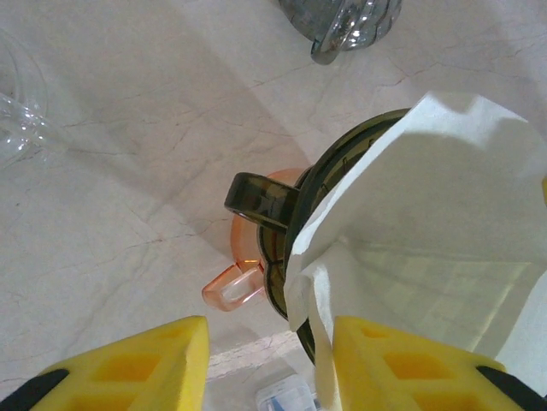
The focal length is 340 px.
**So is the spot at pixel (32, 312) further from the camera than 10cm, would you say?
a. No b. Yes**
b

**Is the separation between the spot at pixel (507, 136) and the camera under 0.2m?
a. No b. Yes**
b

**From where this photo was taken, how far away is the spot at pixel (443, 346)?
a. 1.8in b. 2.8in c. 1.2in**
b

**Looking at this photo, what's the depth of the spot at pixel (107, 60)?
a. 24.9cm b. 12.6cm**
a

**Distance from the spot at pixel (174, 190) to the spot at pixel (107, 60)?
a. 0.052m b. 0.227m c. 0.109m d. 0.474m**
c

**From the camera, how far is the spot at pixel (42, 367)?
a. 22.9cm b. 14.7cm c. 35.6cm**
a

